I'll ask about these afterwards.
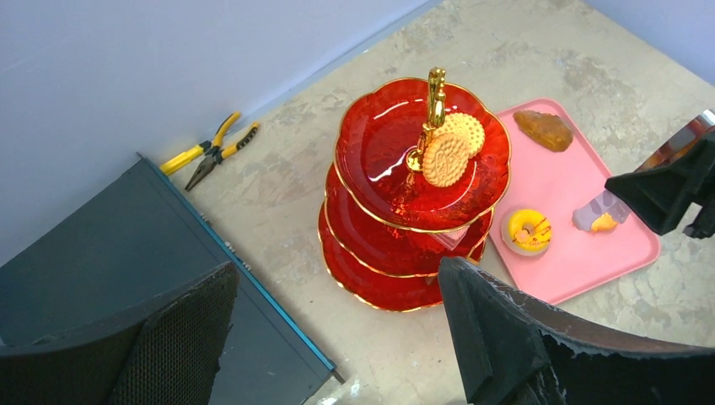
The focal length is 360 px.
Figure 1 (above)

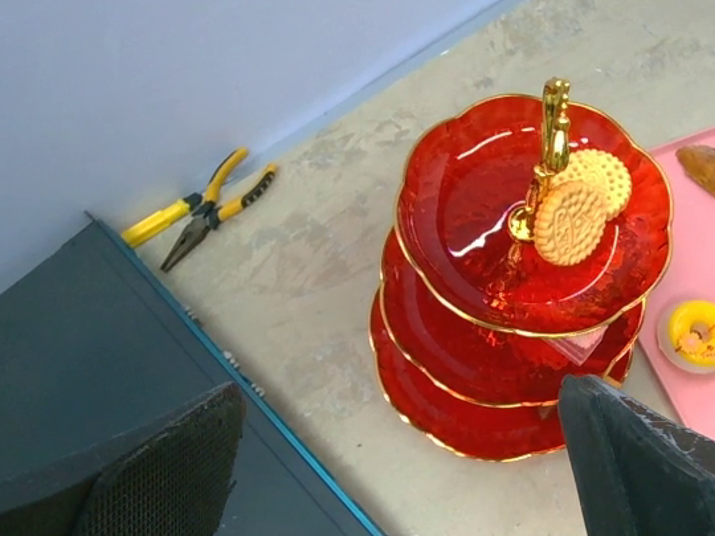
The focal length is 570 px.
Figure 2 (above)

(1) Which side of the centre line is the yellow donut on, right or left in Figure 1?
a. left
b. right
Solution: b
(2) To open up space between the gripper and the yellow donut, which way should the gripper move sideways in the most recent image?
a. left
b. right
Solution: a
